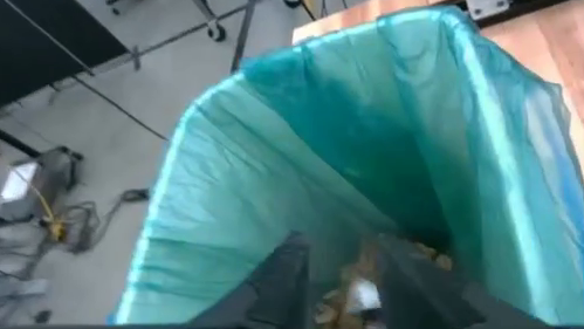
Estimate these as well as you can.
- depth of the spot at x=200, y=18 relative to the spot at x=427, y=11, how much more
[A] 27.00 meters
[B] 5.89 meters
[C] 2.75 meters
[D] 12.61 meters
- C
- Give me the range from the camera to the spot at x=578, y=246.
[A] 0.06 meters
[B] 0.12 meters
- B
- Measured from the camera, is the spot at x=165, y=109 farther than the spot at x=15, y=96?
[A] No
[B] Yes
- A
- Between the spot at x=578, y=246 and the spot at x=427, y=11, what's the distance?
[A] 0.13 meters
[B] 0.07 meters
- A
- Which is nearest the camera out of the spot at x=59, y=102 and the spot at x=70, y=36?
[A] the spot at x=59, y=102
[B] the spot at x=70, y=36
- B
